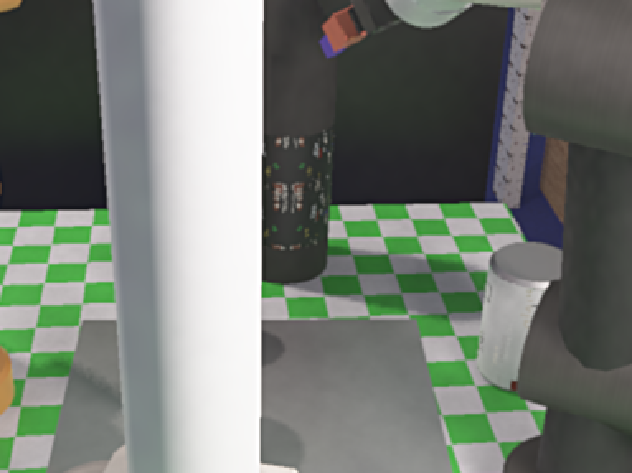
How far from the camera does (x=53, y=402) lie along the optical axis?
0.914m

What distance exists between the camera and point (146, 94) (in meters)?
0.387

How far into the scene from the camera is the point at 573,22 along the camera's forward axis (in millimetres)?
555

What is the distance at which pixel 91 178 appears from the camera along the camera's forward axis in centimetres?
130.5

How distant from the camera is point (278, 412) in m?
0.910

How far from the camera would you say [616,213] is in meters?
0.610

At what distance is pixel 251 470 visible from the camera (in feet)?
1.638

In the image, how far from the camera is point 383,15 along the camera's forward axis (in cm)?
76.7
